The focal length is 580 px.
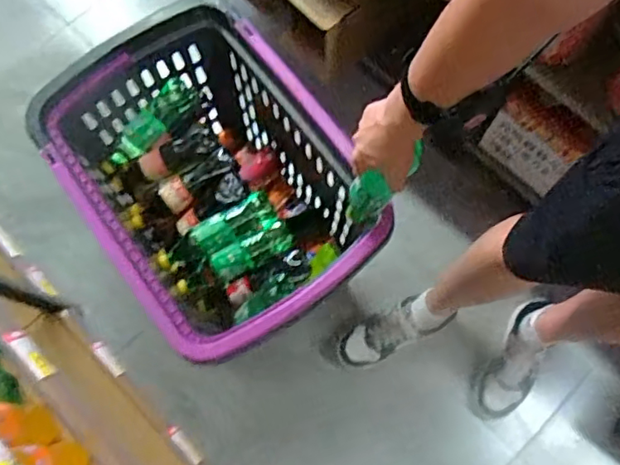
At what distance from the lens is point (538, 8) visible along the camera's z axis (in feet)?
1.433

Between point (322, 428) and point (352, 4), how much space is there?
0.938 m

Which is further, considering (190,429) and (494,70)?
(190,429)

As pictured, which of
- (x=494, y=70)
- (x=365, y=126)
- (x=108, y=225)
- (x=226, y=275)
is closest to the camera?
(x=494, y=70)

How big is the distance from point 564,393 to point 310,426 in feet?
1.911

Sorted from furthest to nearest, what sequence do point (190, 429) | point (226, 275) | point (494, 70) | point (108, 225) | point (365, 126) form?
point (190, 429)
point (226, 275)
point (108, 225)
point (365, 126)
point (494, 70)

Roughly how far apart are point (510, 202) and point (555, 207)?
631 millimetres

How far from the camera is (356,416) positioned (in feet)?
4.342

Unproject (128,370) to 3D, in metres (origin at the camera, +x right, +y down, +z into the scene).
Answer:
(-0.400, 0.306, 1.267)

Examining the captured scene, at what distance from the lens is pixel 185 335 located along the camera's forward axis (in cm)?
89.7

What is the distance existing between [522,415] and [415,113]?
3.078 ft

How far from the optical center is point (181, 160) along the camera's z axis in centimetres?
117.7

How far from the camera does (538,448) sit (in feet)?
4.234

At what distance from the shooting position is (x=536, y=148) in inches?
47.34

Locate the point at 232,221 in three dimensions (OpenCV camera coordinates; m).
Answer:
(-0.149, -0.020, 1.113)

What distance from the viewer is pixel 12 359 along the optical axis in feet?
2.868

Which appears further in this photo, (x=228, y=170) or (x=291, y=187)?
(x=291, y=187)

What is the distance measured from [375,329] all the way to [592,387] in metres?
0.514

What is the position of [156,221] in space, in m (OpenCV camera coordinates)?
(-0.312, -0.021, 1.174)

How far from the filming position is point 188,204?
115.9cm

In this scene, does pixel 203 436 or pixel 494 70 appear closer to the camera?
pixel 494 70

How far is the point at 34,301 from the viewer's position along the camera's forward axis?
1.183 metres

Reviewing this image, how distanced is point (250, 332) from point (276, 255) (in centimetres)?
25.3
